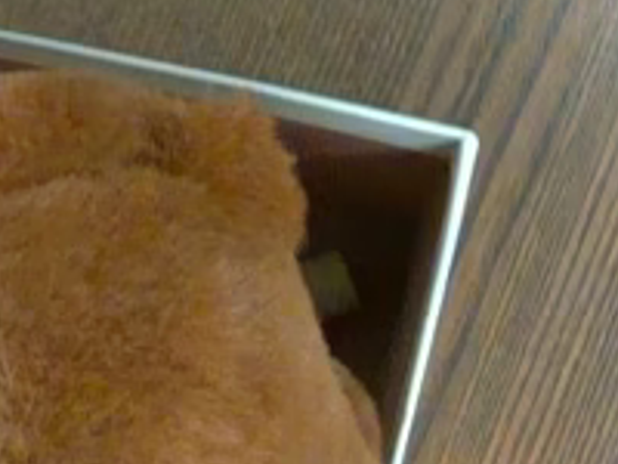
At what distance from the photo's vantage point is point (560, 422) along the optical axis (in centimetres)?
25.3

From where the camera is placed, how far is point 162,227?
0.093 m

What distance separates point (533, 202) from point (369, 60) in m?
0.053

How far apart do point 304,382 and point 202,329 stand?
12mm

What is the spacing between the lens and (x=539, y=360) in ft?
0.837

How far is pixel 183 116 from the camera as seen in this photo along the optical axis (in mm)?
104

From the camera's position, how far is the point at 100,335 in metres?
0.086

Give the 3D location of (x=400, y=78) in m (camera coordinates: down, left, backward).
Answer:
(-0.038, -0.021, -0.265)

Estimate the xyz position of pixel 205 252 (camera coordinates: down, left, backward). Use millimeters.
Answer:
(2, 10, -94)

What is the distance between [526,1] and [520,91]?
0.023 m

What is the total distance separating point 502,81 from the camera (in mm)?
265

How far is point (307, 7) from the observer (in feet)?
0.883

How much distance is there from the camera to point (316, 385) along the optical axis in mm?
98

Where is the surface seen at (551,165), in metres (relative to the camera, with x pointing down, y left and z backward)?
(-0.016, -0.056, -0.262)

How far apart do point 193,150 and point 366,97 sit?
0.167 meters

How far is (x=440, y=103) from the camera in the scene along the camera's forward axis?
0.867 feet
